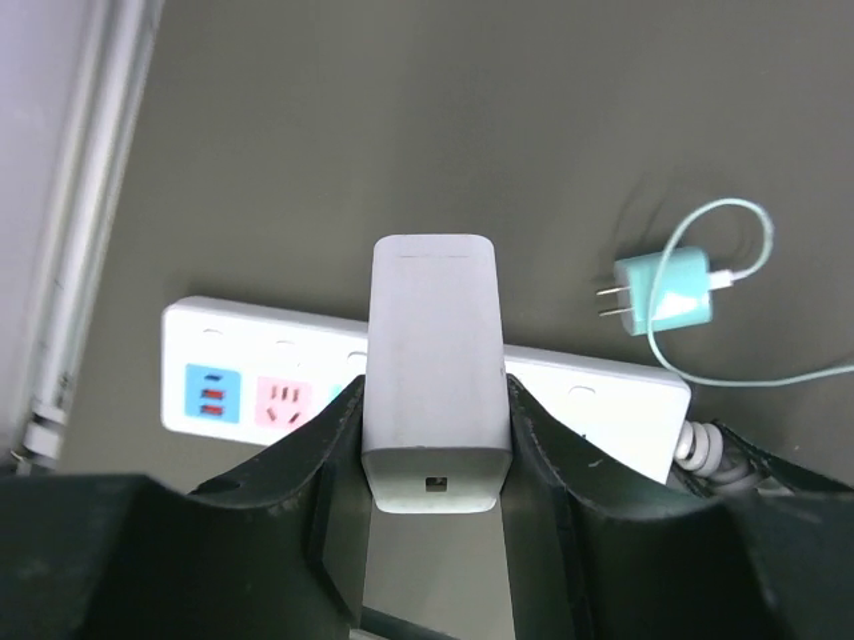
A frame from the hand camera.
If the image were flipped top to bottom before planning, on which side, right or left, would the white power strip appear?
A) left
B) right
A
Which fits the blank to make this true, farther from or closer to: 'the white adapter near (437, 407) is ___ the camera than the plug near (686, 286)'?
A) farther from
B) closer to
B
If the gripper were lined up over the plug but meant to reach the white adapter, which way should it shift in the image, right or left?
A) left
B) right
A
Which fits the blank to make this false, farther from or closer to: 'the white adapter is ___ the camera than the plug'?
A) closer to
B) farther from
B
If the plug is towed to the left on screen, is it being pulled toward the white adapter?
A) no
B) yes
B
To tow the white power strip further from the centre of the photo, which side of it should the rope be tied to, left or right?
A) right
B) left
B
